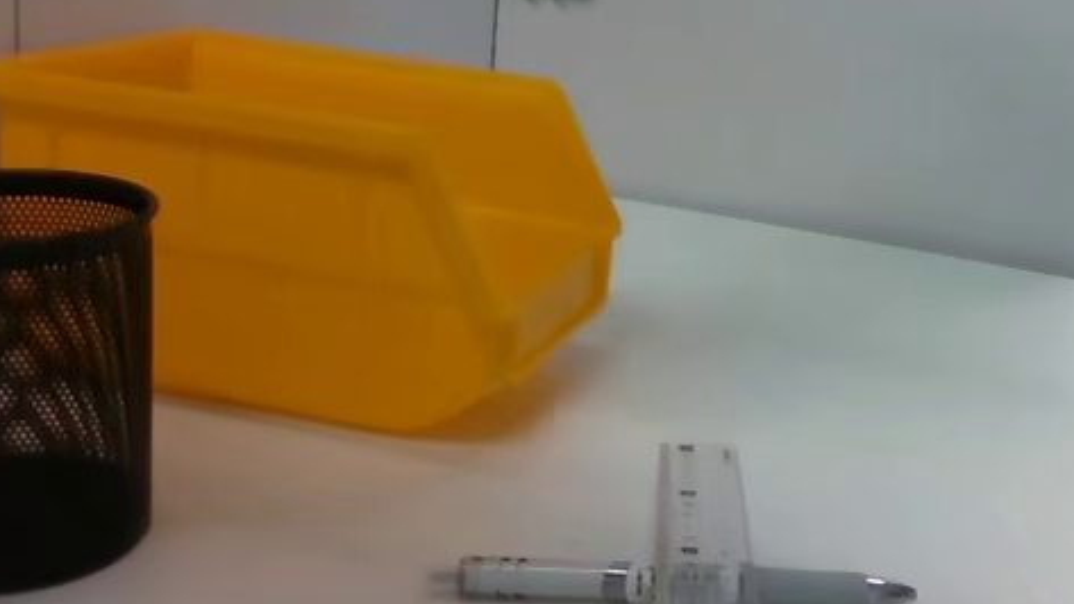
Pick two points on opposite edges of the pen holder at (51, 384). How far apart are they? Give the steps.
Physical size ~ 12.8 cm
Edges: (65, 171), (65, 582)
Size in pixels = 582 - 171 = 411 px
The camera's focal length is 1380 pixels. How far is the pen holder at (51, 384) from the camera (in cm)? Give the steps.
Distance from the camera = focal length * physical size / size in pixels = 1380 * 12.8 / 411 = 43.0 cm
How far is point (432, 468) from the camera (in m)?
0.499
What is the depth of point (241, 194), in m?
0.506
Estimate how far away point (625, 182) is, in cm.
93.1
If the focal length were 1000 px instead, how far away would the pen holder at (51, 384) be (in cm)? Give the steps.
Distance from the camera = focal length * physical size / size in pixels = 1000 * 12.8 / 411 = 31.1 cm
